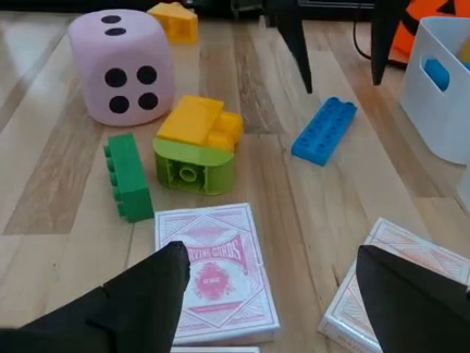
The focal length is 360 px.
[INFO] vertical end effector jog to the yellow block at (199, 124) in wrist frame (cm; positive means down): -1.0
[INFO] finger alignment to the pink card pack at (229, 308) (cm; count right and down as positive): -1.7, 7.0
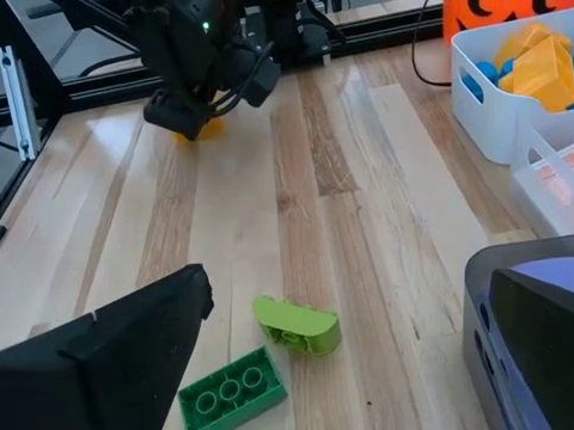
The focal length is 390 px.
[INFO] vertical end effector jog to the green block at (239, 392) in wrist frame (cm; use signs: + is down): 13.6
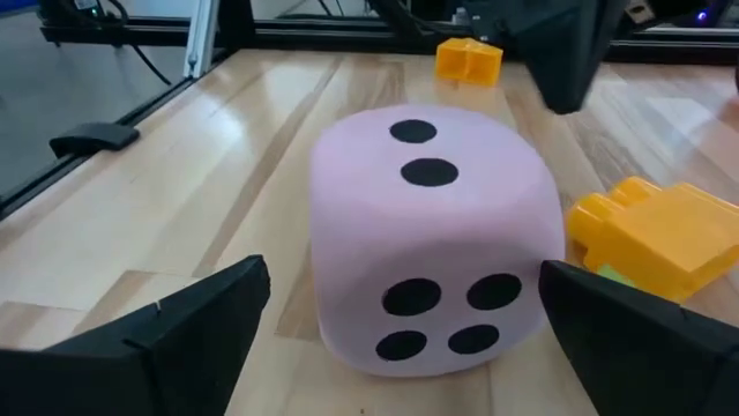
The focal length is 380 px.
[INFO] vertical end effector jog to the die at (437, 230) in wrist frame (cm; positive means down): -1.7
